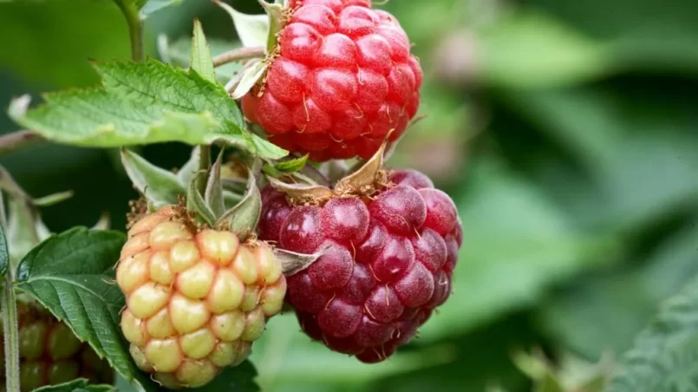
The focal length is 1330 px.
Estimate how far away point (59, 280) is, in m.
0.140
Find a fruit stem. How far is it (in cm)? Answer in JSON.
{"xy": [238, 55], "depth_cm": 14.3}
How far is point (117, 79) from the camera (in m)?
0.132
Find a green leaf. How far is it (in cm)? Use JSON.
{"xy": [145, 112], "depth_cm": 13.0}
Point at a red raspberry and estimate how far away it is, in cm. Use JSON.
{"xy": [369, 262], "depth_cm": 14.0}
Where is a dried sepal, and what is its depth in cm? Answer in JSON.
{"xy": [244, 209], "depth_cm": 13.7}
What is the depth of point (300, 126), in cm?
13.9
